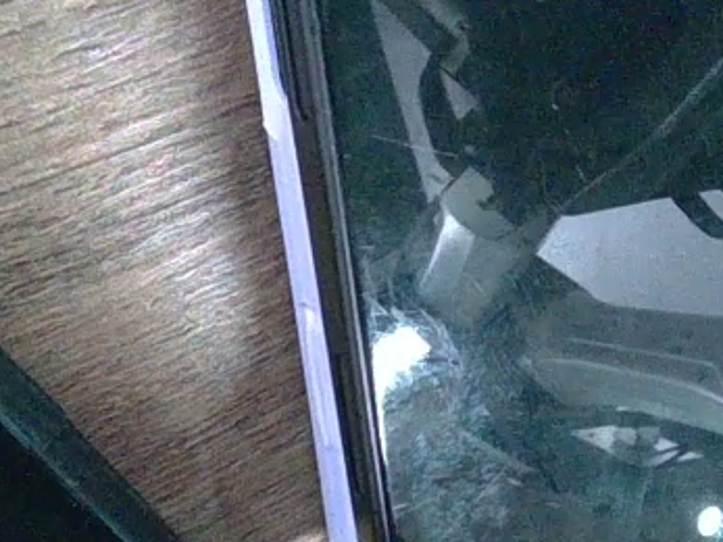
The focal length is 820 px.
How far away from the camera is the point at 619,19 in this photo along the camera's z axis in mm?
91

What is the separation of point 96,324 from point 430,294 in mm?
37

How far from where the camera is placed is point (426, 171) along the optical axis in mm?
86

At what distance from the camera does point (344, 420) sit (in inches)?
3.68

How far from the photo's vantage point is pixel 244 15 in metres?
0.091

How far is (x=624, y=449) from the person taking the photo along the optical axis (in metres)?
0.104

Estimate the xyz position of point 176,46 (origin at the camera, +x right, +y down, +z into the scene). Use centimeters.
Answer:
(-2.0, -2.3, 8.9)

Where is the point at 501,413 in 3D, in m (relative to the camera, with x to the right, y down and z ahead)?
(0.017, 0.017, 0.096)

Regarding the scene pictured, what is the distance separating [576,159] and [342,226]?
29 millimetres

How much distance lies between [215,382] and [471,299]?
0.033 meters

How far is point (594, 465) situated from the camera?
10.3 cm

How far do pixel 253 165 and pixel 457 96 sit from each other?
25mm

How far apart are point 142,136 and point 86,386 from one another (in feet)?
0.094

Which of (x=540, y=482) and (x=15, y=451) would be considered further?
(x=540, y=482)

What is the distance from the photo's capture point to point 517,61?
87 millimetres

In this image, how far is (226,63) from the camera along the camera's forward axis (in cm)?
9.1

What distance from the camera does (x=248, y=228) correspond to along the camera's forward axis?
9.6cm

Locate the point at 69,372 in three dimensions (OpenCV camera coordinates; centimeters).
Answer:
(-3.3, 1.1, 9.1)
